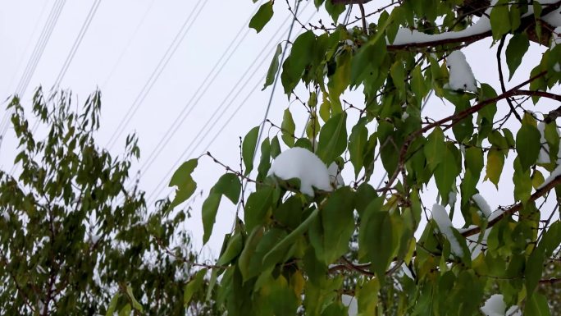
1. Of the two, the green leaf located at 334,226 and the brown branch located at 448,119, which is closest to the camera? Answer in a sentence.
Between the green leaf located at 334,226 and the brown branch located at 448,119, the one more in the foreground is the green leaf.
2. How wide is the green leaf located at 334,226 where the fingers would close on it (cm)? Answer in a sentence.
The green leaf located at 334,226 is approximately 3.9 centimetres in width.
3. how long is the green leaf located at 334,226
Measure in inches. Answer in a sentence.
The object referred to as the green leaf located at 334,226 is roughly 3.0 inches long.
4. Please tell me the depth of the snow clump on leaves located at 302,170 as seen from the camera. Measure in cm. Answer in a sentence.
The depth of the snow clump on leaves located at 302,170 is 123.5 centimetres.
